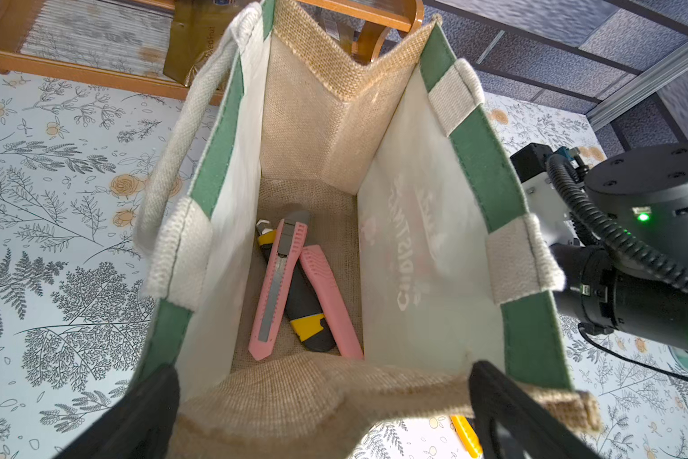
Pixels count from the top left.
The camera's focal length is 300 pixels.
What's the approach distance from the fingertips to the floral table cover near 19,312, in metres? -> 0.141
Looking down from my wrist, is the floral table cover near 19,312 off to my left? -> Yes
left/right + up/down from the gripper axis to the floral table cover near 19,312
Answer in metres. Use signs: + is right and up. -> (-0.275, -0.117)
